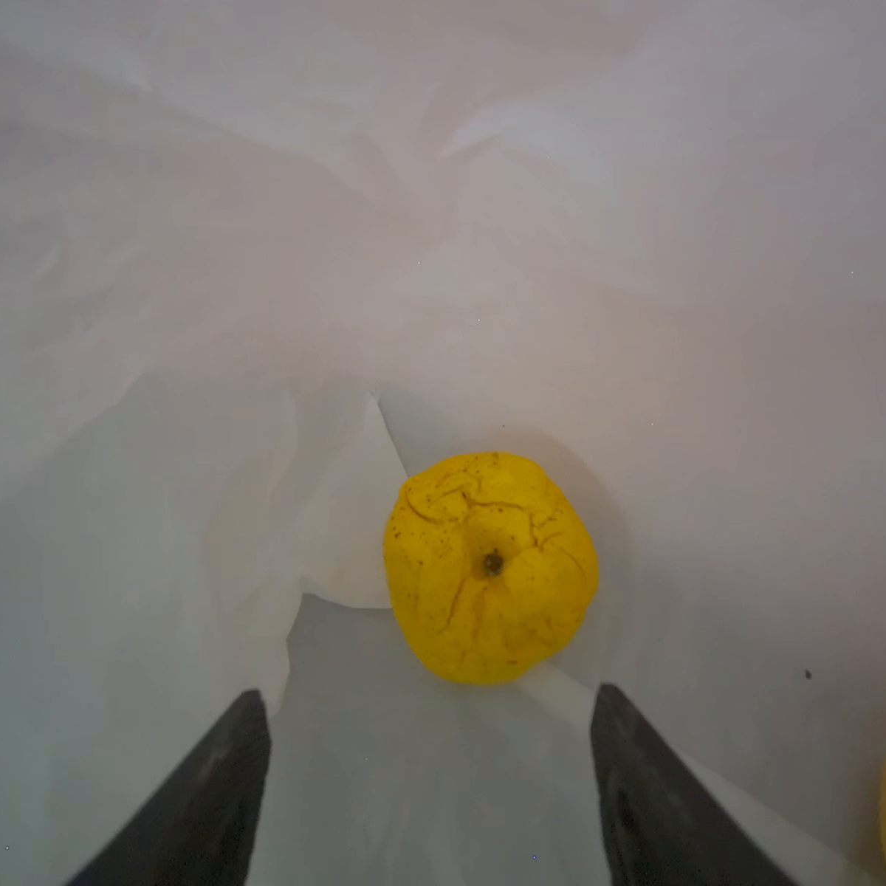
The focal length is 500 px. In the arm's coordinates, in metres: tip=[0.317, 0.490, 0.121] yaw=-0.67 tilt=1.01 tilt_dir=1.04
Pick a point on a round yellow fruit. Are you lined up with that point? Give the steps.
Round yellow fruit: pixel (489, 567)
Spot straight below the gripper: (481, 727)
Offset right in the picture ≈ 0.011 m
Offset up in the picture ≈ 0.041 m
Picture right, in the arm's axes = (cos(yaw), sin(yaw)) = (cos(-0.67), sin(-0.67)) = (0.784, -0.621)
Picture up, in the arm's axes = (-sin(yaw), cos(yaw)) = (0.621, 0.784)
Move = offset right × picture right + offset up × picture up = 0.011 × (0.784, -0.621) + 0.041 × (0.621, 0.784) = (0.034, 0.025) m
Target = tip + move = (0.317, 0.490) + (0.034, 0.025) = (0.351, 0.515) m
Length of the move = √(0.034² + 0.025²) = 0.042 m
Lined up (within 0.02 m)? 0.042 ≥ 0.02, so no
